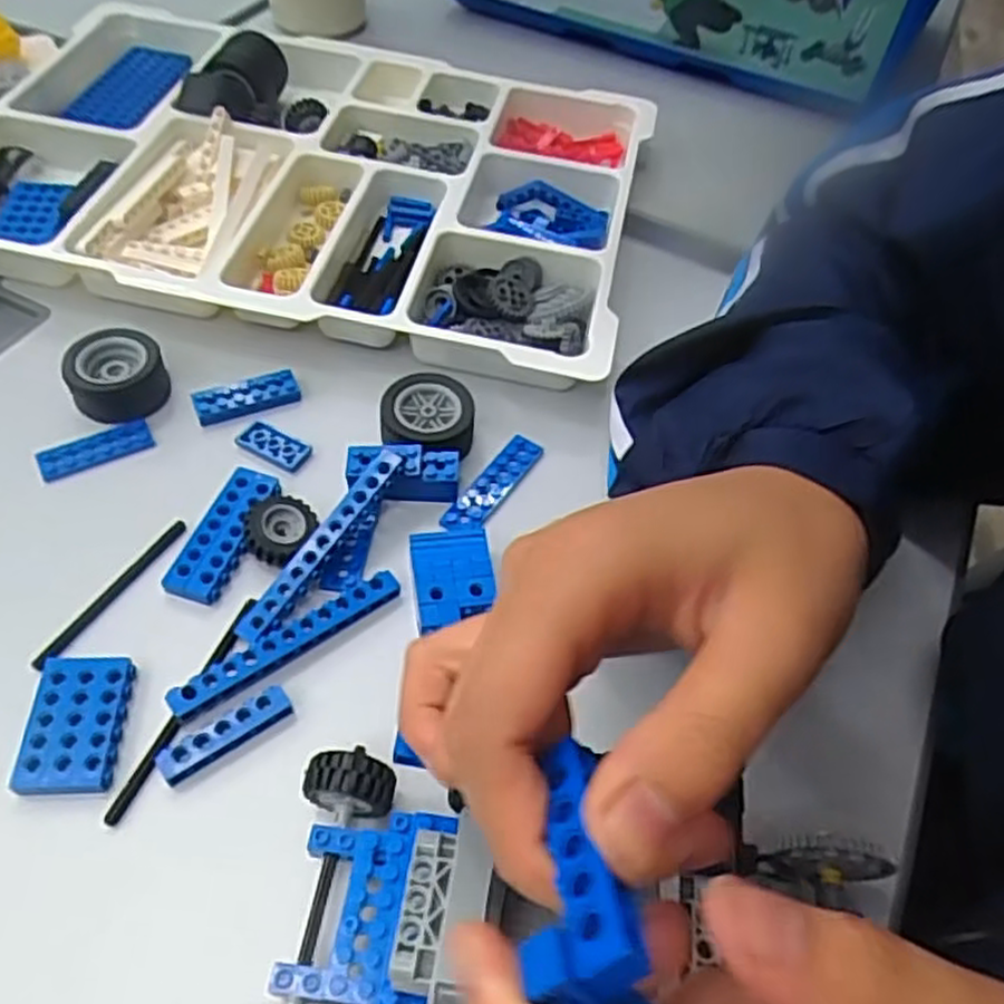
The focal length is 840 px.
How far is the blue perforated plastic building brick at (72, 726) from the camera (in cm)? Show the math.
Edge pixels: (89, 657), (57, 795)
Real size ≈ 5.0 cm
Size in the image = √((89 - 57)² + (795 - 657)²) = 142 px
Depth = focal length · real size / size in the image = 840 · 5.0 / 142 = 29.6 cm
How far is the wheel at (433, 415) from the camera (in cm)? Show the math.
Edge pixels: (379, 415), (474, 415)
Real size ≈ 4.4 cm
Size in the image = 474 - 379 = 95 px
Depth = focal length · real size / size in the image = 840 · 4.4 / 95 = 38.9 cm
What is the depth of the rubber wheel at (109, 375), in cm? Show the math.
Edge pixels: (61, 375), (169, 375)
Real size ≈ 5.0 cm
Size in the image = 169 - 61 = 108 px
Depth = focal length · real size / size in the image = 840 · 5.0 / 108 = 38.9 cm
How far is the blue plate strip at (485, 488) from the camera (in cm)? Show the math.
Edge pixels: (532, 440), (455, 528)
Real size ≈ 5.3 cm
Size in the image = √((532 - 455)² + (528 - 440)²) = 117 px
Depth = focal length · real size / size in the image = 840 · 5.3 / 117 = 38.1 cm
